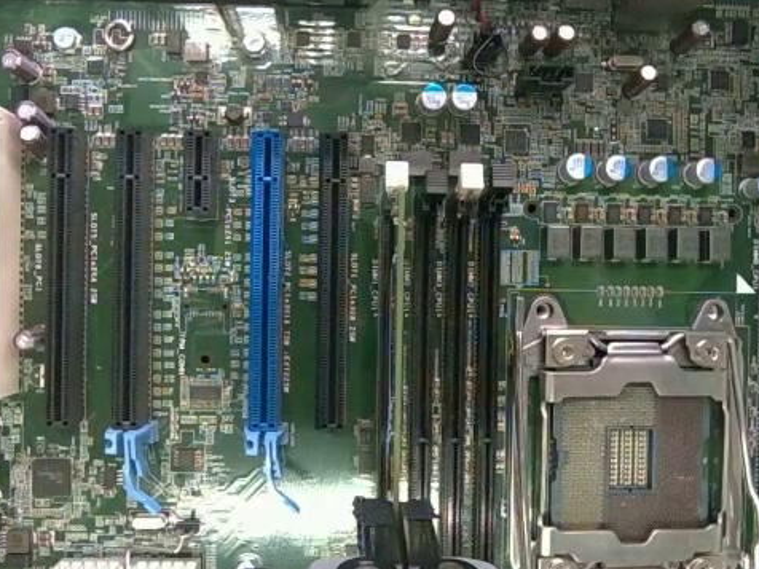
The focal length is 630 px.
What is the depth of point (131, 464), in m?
0.185
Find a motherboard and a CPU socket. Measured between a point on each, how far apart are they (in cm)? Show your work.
Motherboard: at (271, 266), depth ≈ 19.1 cm
CPU socket: at (632, 490), depth ≈ 19.9 cm
Offset across the image ≈ 13.4 cm
Depth offset = 19.9 − 19.1 = 0.8 cm
Distance = √(offset across the image² + depth offset²) = √(13.4² + 0.8²) = 13.4 cm
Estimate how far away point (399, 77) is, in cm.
19.9
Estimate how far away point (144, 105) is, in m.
0.196
